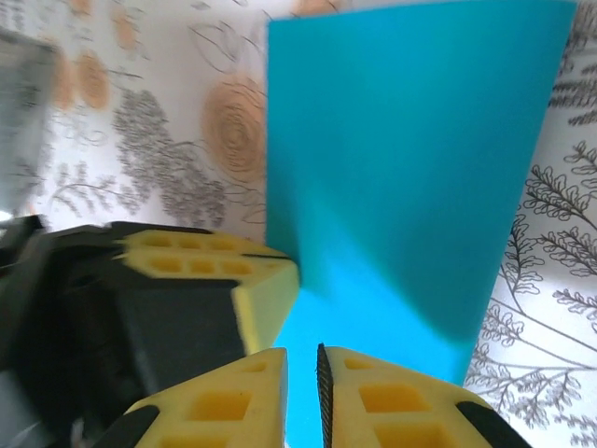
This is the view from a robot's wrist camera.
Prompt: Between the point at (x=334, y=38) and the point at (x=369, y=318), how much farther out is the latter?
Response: 2.4cm farther.

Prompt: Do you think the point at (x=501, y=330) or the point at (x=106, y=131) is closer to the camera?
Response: That would be the point at (x=501, y=330).

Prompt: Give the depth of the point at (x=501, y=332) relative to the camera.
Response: I'd estimate 11.0cm.

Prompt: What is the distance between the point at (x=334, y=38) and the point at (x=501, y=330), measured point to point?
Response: 10.3cm or so.

